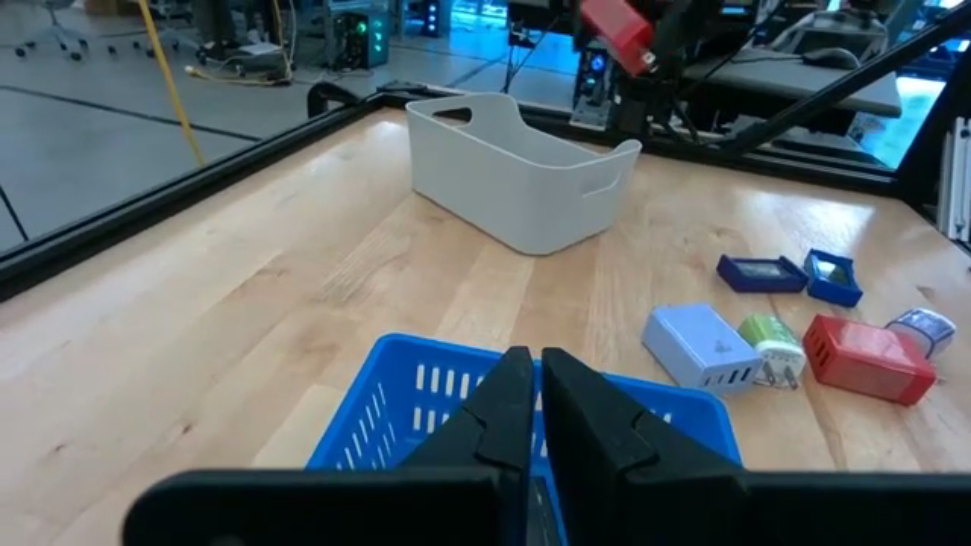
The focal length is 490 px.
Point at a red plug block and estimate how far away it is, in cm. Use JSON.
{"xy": [868, 361], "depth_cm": 30.5}
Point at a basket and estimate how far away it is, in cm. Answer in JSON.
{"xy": [534, 188], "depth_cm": 37.6}
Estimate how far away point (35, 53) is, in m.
4.062
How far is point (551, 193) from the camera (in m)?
0.381
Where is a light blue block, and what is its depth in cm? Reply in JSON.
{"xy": [709, 358], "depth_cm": 29.0}
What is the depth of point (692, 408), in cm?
21.8
